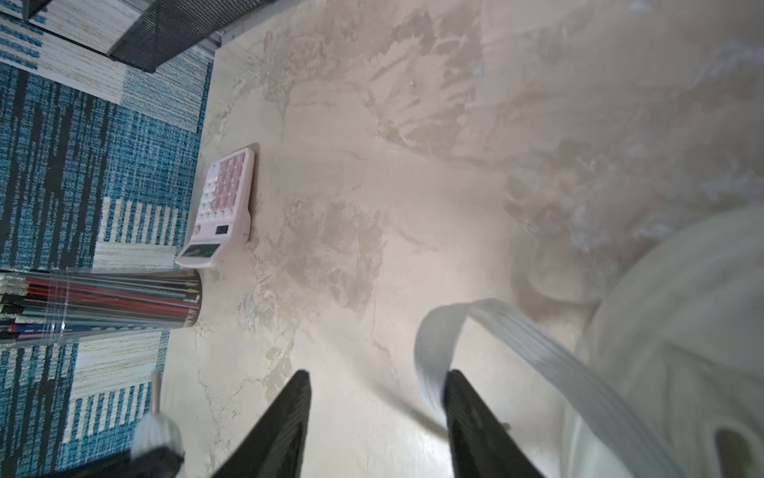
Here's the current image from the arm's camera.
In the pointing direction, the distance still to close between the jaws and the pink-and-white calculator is 241 millimeters.
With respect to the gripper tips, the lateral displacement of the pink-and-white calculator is 184 millimeters left.
